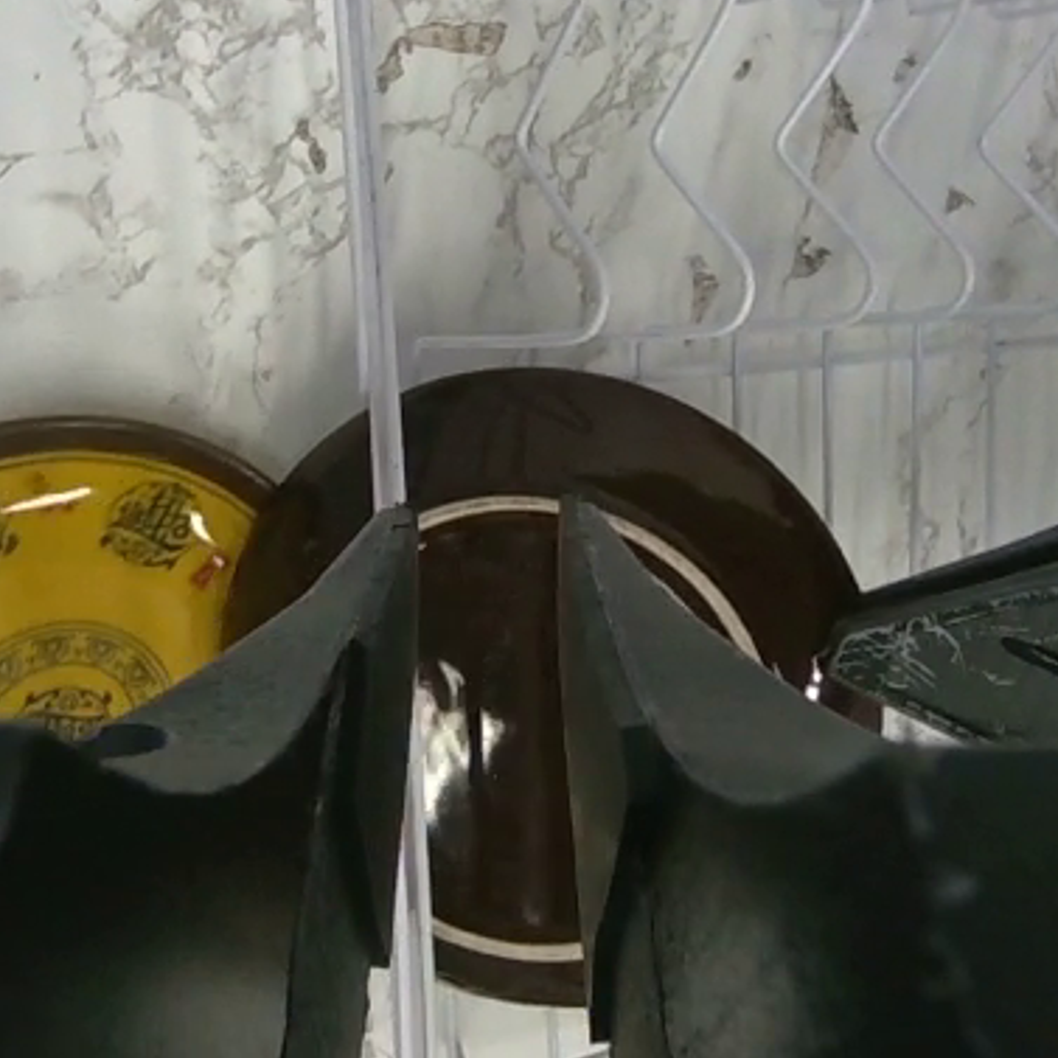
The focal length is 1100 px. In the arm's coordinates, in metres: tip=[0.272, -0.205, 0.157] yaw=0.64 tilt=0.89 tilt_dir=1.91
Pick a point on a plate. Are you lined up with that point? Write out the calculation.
Plate: pixel (503, 442)
Where the gripper would land if lowered straight down: (299, 449)
Gap right in the picture: about 0.027 m
Gap up in the picture: about 0.007 m
Picture right, in the arm's axes = (cos(yaw), sin(yaw)) = (cos(0.64), sin(0.64)) = (0.802, 0.597)
Picture up, in the arm's axes = (-sin(yaw), cos(yaw)) = (-0.597, 0.802)
Move = gap right * picture right + gap up * picture up = 0.027 * (0.802, 0.597) + 0.007 * (-0.597, 0.802) = (0.017, 0.022) m
New position = tip + move = (0.272, -0.205) + (0.017, 0.022) = (0.289, -0.183) m
Distance to move = sqrt(0.017^2 + 0.022^2) = 0.028 m
Lined up (within 0.02 m)? 0.028 >= 0.02, so no
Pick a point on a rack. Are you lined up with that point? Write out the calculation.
Rack: pixel (891, 96)
Where the gripper would land if lowered straight down: (299, 449)
Gap right in the picture: about 0.181 m
Gap up in the picture: about 0.103 m
Picture right, in the arm's axes = (cos(yaw), sin(yaw)) = (cos(0.64), sin(0.64)) = (0.802, 0.597)
Picture up, in the arm's axes = (-sin(yaw), cos(yaw)) = (-0.597, 0.802)
Move = gap right * picture right + gap up * picture up = 0.181 * (0.802, 0.597) + 0.103 * (-0.597, 0.802) = (0.084, 0.191) m
New position = tip + move = (0.272, -0.205) + (0.084, 0.191) = (0.356, -0.014) m
Distance to move = sqrt(0.084^2 + 0.191^2) = 0.209 m
Lined up (within 0.02 m)? 0.209 >= 0.02, so no
